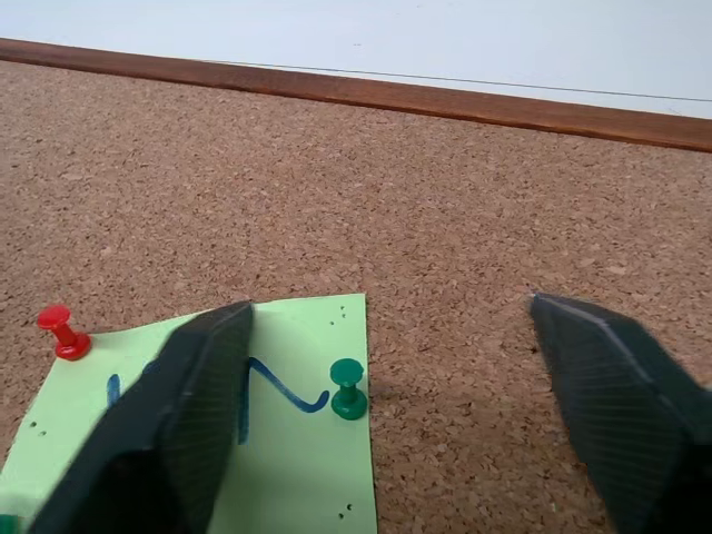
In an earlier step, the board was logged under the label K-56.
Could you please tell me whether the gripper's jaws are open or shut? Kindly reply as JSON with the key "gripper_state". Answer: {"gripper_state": "open"}
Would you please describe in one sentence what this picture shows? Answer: Two dark gripper fingers are in front of a wood-framed cork board, where a light green note with blue marker strokes is held by red and green pushpins.
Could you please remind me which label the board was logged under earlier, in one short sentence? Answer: The board was logged under the label K-56.
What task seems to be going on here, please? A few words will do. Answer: Pinning or unpinning a note
what is distance of the red pushpin @ (x=62, y=333) to the camera
Measure in metres. Answer: About 0.100 m from the camera.
How far into the scene is the green note @ (x=278, y=446), counting from the camera (metres)? Answer: Its depth is about 0.089 m.
